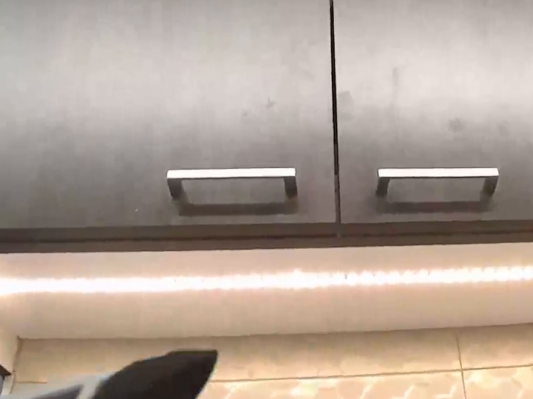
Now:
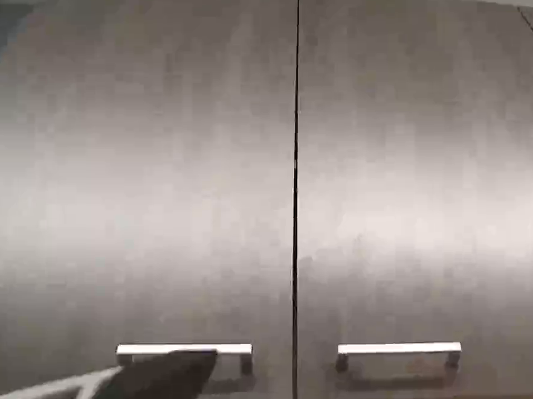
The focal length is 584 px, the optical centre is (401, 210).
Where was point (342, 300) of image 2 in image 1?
[381, 128]
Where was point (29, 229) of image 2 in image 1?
[72, 70]
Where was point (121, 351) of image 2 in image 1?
[171, 178]
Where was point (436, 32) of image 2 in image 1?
out of view
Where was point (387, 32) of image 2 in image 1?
out of view
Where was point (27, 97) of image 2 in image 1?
out of view
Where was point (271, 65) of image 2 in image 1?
out of view
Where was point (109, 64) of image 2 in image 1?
out of view
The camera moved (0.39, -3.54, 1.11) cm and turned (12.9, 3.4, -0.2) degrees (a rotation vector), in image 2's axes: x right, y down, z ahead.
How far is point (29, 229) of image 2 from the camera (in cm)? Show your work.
Same point in image 1: (72, 70)
Lens distortion: too large to triangulate
Estimated depth ≈ 57.7 cm
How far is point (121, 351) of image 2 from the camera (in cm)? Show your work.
Same point in image 1: (171, 178)
Lens distortion: too large to triangulate
Estimated depth ≈ 47.4 cm
